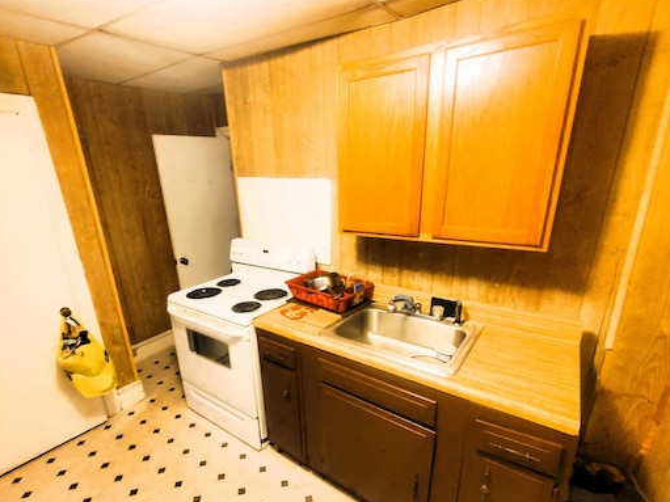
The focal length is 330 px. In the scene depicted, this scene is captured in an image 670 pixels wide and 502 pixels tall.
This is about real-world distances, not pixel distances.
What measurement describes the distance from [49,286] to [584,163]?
291cm

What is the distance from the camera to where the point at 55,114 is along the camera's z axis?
193 centimetres

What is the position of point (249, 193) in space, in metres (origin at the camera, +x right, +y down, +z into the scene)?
(-0.67, -0.43, 2.55)

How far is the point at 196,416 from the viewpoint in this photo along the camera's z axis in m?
2.31

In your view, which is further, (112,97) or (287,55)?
(112,97)

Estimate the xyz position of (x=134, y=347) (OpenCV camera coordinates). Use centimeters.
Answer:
(-193, 94, 299)

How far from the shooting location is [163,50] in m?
2.03

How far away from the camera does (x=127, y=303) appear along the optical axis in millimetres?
2930

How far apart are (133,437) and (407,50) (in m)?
2.79

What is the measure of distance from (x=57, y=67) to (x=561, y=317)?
3039mm

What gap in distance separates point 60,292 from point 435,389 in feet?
7.44

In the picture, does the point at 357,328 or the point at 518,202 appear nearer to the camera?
the point at 518,202

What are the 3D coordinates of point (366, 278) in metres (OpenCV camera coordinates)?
(0.20, 0.19, 2.12)

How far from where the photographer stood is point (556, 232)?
5.01 feet

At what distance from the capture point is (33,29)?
165 centimetres

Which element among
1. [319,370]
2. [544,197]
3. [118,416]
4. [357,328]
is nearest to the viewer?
[544,197]

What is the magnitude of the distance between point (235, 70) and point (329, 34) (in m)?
0.81

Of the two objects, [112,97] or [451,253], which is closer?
[451,253]

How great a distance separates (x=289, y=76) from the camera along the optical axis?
2.17 meters

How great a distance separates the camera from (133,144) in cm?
292

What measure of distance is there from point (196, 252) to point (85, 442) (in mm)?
1716

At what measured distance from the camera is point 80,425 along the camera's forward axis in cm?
212

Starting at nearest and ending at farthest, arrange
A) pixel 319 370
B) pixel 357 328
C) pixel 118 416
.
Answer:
1. pixel 319 370
2. pixel 357 328
3. pixel 118 416
